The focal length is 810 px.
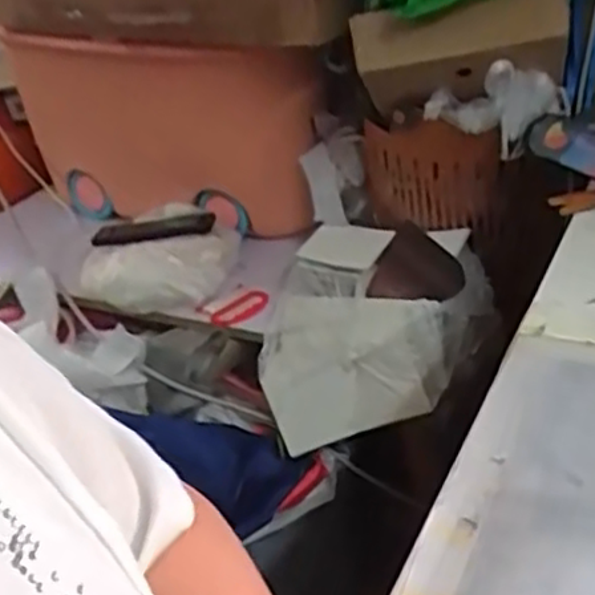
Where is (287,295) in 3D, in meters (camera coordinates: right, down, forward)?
(-0.011, -0.002, 1.027)

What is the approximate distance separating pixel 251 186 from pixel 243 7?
26.7cm

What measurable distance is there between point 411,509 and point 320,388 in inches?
8.68

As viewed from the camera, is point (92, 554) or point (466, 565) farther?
point (466, 565)

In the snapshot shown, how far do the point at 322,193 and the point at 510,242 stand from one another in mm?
266

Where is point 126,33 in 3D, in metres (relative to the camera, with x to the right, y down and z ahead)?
(-0.202, -0.316, 1.029)

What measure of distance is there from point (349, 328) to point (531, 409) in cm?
46.0

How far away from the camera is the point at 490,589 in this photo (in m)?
0.416

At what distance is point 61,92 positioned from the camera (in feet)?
4.046

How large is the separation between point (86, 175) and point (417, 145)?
591 mm

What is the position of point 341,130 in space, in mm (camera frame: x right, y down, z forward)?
(65, -233, 1153)

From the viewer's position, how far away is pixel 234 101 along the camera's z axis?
1006 mm

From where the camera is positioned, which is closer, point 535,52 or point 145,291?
point 535,52

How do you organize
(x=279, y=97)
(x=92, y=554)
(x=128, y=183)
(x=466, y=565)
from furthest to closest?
(x=128, y=183), (x=279, y=97), (x=466, y=565), (x=92, y=554)

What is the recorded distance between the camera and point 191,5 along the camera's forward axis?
938mm

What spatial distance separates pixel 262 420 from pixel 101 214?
519mm

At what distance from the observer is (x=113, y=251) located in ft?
3.653

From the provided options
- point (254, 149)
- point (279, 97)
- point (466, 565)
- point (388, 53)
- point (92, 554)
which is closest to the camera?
point (92, 554)

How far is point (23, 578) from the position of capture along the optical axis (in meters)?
0.240

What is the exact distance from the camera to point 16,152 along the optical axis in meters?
1.422

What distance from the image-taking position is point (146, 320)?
106.9 centimetres

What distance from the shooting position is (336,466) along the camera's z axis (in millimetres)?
1030

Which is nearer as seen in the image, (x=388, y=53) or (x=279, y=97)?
(x=388, y=53)
